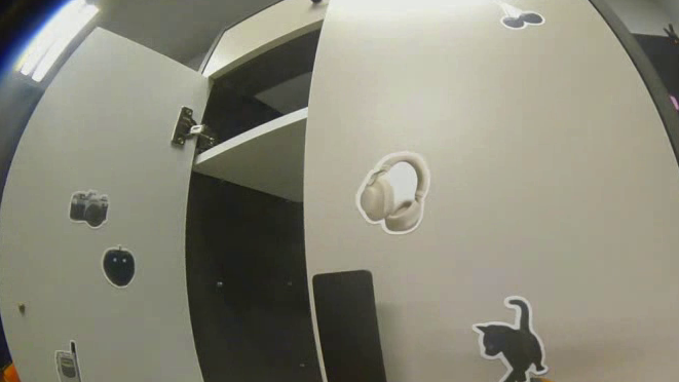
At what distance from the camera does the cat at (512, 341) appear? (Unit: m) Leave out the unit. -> 0.142
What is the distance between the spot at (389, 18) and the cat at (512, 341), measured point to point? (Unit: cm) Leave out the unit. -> 31.9
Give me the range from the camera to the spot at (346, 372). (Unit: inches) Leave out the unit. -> 6.0
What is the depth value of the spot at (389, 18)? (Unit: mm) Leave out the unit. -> 277
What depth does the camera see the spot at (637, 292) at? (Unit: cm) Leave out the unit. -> 11.5
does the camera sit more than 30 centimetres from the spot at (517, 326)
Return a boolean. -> false
